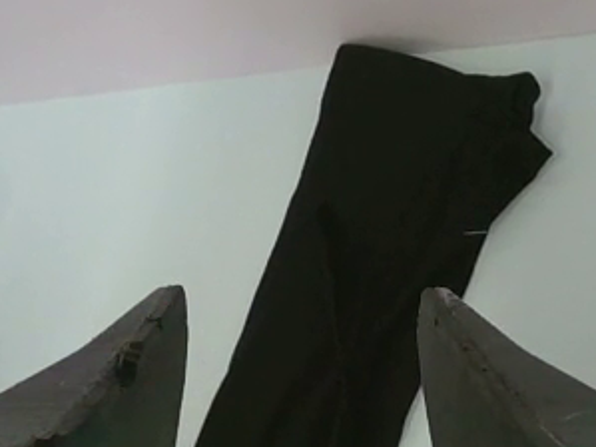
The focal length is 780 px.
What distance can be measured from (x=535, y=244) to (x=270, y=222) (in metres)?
0.216

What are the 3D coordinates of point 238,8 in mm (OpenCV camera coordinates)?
(-47, -169, 613)

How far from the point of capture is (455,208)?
1.786 feet

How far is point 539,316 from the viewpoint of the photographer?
0.494m

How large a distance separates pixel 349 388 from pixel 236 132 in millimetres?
264

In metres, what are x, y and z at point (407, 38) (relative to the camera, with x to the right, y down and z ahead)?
(0.085, -0.144, 0.605)

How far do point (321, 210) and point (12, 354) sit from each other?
0.338 metres

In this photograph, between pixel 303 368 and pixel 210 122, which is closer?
pixel 303 368

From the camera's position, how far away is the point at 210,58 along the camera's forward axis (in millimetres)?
694

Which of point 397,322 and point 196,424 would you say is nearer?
point 397,322

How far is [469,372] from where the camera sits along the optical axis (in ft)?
0.328

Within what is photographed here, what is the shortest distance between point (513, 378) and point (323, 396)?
1.475 ft

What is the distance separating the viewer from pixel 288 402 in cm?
54.8

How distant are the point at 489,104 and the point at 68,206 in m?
0.426

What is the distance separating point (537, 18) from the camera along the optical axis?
1.795 ft

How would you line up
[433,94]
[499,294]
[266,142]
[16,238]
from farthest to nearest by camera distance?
[16,238] > [266,142] > [433,94] > [499,294]

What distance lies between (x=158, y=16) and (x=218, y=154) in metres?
0.127

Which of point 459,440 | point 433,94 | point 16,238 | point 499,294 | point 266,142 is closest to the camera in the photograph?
point 459,440

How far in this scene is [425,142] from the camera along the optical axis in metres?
0.572

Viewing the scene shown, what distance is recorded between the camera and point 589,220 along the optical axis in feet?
1.643

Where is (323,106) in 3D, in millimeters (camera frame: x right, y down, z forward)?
(21, -94, 626)

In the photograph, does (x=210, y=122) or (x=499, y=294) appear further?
(x=210, y=122)

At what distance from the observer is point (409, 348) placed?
0.523 m
